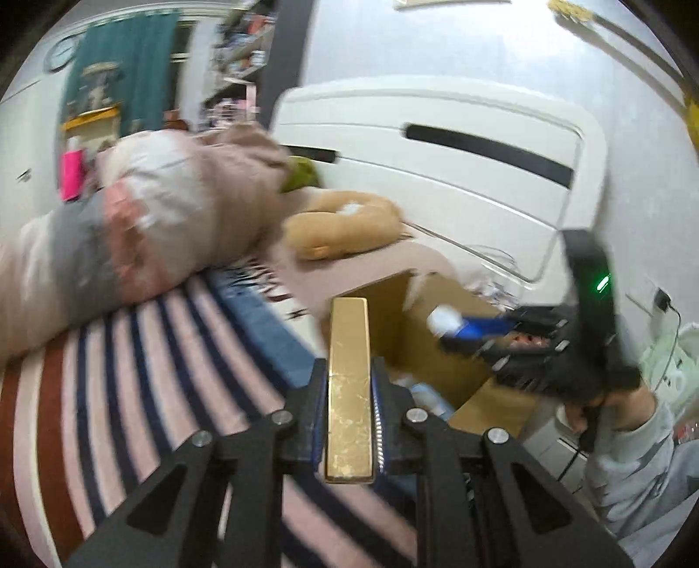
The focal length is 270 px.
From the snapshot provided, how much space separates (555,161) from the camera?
1.473ft

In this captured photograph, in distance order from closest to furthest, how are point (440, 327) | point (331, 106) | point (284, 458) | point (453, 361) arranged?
1. point (284, 458)
2. point (440, 327)
3. point (453, 361)
4. point (331, 106)

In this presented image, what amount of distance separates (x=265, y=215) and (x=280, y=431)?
625 millimetres

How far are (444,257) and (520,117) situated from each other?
1.495ft

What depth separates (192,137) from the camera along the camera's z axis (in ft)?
1.447

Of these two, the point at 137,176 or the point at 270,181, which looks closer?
the point at 137,176

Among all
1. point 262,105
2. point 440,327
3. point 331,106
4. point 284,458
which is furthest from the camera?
point 262,105

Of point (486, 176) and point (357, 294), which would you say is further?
point (486, 176)

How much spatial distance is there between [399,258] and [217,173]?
0.430 metres

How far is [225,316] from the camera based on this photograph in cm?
49.0

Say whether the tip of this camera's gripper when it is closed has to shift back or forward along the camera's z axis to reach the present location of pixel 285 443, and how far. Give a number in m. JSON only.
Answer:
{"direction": "back", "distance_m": 0.059}

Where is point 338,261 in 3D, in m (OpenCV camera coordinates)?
(-0.021, -0.071, 0.556)

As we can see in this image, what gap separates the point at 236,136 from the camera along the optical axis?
562 mm

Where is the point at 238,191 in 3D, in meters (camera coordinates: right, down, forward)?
(-0.245, -0.232, 0.528)

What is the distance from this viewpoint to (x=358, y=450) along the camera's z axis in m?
0.081

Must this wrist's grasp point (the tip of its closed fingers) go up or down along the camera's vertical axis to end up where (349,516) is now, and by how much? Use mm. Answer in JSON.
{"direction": "down", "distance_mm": 205}

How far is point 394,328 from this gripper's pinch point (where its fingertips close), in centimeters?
24.7

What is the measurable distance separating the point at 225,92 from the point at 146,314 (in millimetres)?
2022

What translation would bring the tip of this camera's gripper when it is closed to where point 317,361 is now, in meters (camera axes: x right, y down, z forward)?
(-0.013, -0.006, -0.015)

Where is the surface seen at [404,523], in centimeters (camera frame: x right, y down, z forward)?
(6.3, 25.5, 21.6)

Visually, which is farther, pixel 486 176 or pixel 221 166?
pixel 486 176

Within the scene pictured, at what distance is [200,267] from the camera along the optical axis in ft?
1.894

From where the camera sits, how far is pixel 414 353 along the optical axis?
383mm

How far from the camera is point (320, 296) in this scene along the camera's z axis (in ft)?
1.674

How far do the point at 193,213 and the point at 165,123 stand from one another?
2.437 m

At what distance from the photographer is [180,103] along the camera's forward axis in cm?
177.3

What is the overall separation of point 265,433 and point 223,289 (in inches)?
22.09
